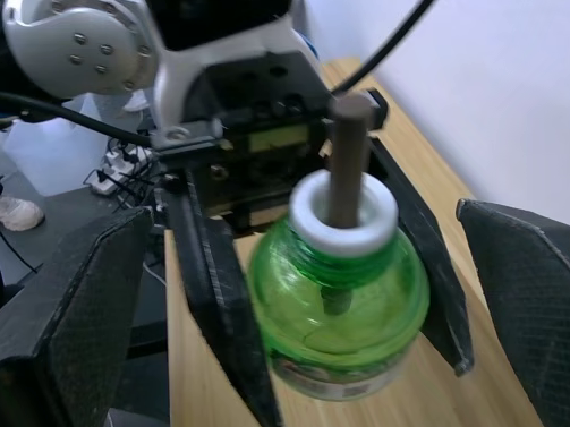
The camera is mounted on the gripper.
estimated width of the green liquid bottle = 4 cm
